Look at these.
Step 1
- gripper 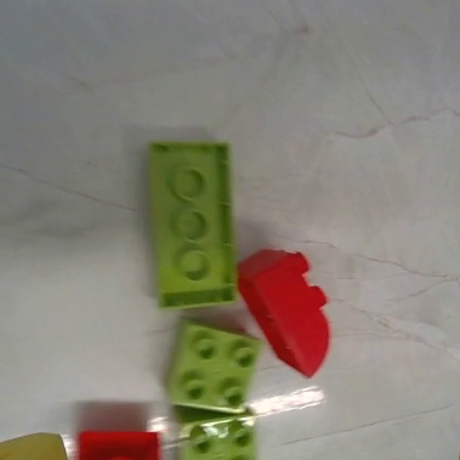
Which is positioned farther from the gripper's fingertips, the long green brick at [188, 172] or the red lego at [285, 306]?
The long green brick.
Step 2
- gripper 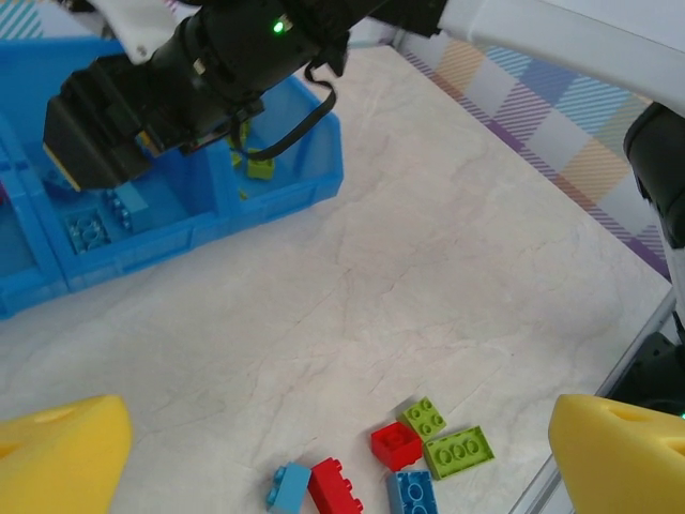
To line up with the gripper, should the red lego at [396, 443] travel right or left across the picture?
Left.
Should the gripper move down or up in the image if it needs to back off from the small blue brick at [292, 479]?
Up.
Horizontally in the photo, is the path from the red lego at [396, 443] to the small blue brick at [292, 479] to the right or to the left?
Left.
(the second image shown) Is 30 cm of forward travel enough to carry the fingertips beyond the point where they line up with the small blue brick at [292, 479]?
Yes.
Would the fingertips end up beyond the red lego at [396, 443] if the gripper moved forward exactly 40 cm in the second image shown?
Yes.
